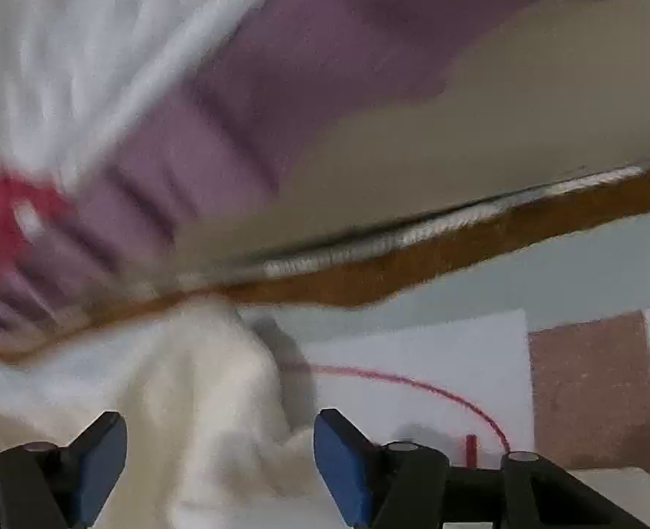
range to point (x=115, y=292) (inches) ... 11.0
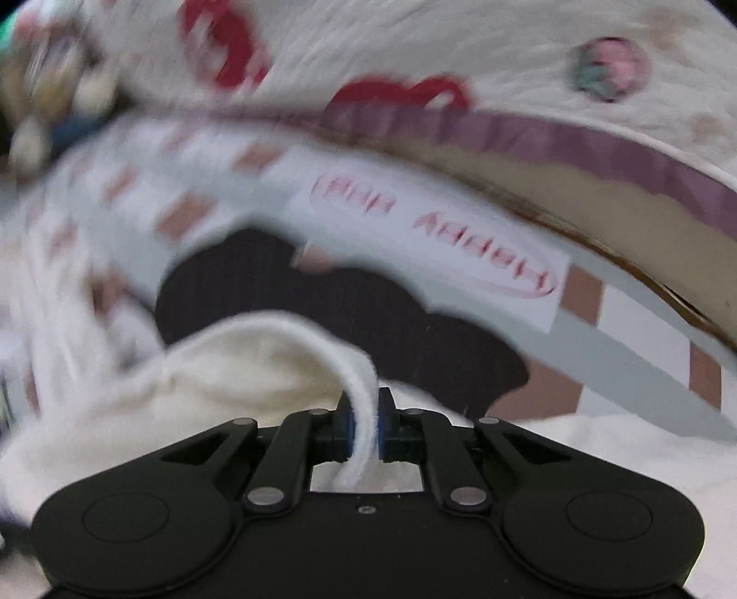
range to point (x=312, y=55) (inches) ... 13.3
